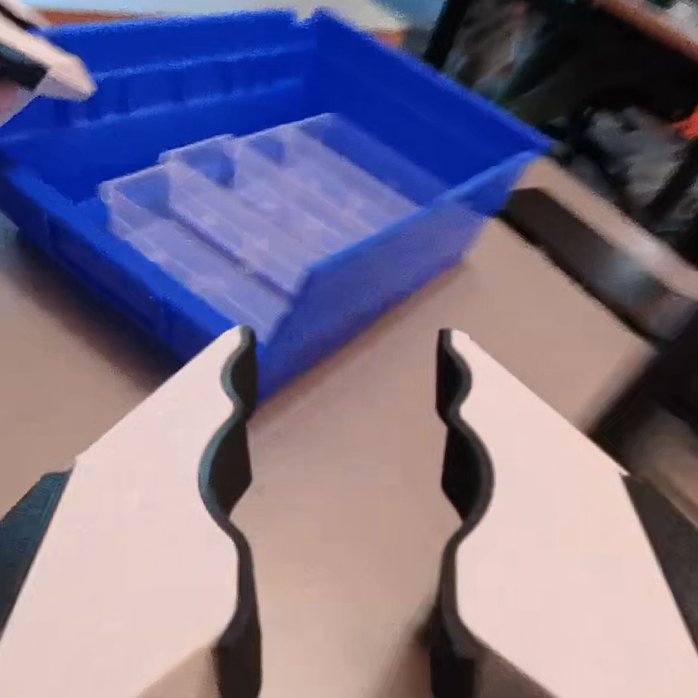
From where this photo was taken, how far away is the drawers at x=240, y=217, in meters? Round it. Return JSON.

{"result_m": 0.41}

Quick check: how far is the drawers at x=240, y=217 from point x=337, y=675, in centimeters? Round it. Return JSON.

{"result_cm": 27}

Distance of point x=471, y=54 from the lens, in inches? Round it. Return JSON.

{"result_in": 106}

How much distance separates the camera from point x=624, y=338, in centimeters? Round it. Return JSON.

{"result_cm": 53}

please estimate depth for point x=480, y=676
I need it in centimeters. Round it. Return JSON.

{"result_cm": 7}

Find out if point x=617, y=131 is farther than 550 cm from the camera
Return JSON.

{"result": false}

